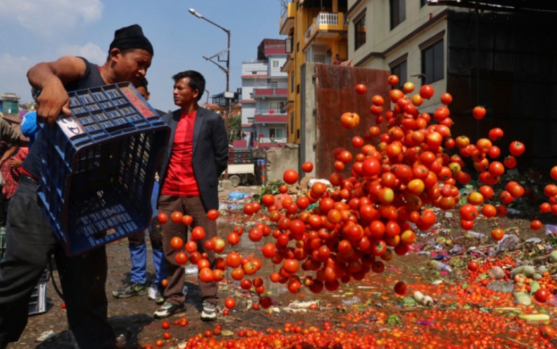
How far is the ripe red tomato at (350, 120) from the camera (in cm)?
266.8
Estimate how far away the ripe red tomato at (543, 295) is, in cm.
382.6
